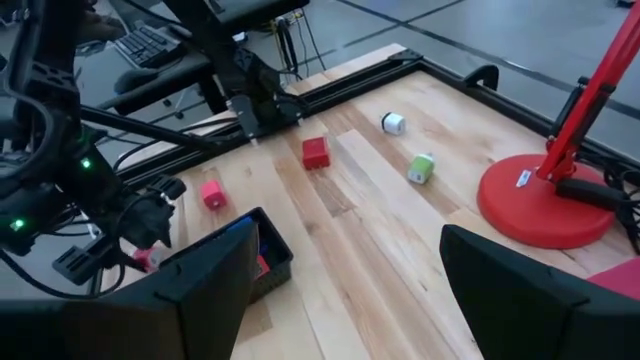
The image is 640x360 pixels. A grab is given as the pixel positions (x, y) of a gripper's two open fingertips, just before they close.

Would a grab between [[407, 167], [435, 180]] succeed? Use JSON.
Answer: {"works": true}

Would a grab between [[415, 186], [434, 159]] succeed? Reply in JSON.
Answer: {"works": true}

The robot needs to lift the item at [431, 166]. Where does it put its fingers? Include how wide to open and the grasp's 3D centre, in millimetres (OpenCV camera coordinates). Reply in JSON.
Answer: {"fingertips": [[404, 165], [442, 179]], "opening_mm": 65, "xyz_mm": [161, -16, 507]}

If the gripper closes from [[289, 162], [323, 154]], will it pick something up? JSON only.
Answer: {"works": false, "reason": "finger_hits_object"}

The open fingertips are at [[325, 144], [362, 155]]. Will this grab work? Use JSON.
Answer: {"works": false, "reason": "finger_hits_object"}

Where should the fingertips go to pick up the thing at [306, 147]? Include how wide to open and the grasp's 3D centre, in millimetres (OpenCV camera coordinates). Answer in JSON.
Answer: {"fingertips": [[300, 158], [334, 152]], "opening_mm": 64, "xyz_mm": [-5, -48, 597]}

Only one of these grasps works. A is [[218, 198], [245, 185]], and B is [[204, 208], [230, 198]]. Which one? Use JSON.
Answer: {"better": "B", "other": "finger_hits_object"}

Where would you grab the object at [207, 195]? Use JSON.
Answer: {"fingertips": [[201, 205], [230, 192]]}

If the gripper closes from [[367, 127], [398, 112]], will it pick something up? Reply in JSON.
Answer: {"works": false, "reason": "misses"}

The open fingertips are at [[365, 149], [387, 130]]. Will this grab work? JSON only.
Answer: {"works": false, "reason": "finger_hits_object"}

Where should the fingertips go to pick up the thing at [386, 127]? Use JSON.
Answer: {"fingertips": [[378, 126], [407, 132]]}

